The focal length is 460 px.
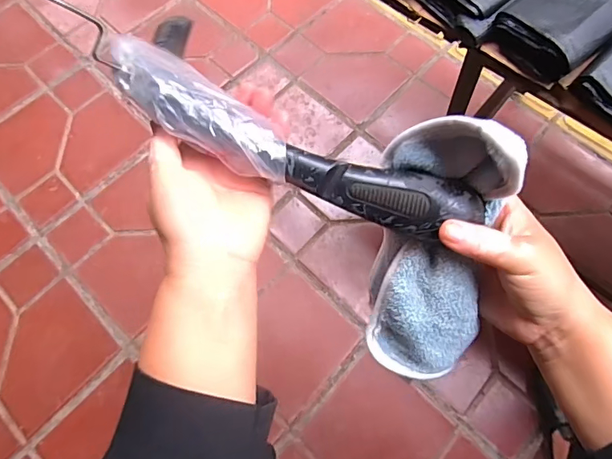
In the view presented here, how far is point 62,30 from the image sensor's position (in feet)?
3.995

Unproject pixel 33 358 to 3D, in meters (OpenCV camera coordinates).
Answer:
(-0.478, 0.218, 0.923)

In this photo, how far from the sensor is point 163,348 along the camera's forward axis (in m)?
0.305

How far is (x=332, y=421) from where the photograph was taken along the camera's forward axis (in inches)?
33.37

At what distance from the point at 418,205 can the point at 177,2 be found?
3.711 feet

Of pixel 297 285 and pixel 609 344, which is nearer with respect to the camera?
pixel 609 344

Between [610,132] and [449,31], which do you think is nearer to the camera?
[610,132]

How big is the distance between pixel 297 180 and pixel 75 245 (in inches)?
31.29

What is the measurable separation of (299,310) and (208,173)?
1.789 ft

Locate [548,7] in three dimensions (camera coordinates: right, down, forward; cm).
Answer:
(22.2, -20.3, 37.7)

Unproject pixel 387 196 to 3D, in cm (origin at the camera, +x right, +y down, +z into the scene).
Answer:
(5.6, -2.4, 30.7)

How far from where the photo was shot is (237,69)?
109.0 centimetres

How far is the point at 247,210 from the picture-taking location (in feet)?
1.107

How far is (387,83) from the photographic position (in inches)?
41.72

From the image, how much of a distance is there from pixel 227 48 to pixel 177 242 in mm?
933

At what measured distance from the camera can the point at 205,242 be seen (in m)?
0.311

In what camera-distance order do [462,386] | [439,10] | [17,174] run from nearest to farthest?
1. [439,10]
2. [462,386]
3. [17,174]

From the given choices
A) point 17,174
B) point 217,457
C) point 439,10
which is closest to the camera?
point 217,457

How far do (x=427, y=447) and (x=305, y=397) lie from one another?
0.224m

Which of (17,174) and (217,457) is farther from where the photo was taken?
(17,174)

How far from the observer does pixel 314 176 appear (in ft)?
1.055

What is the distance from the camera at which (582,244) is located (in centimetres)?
91.5

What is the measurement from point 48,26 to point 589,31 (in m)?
1.304
